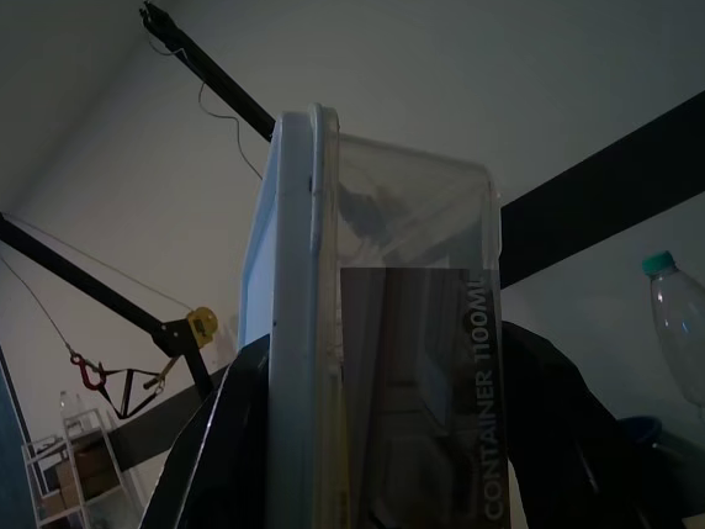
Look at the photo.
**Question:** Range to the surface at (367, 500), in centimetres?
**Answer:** 8.1

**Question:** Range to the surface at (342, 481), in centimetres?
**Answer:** 8.0

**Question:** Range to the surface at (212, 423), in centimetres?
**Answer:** 7.5

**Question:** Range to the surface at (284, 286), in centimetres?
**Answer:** 8.8

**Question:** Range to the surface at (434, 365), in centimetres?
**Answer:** 9.0

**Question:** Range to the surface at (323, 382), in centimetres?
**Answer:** 8.4

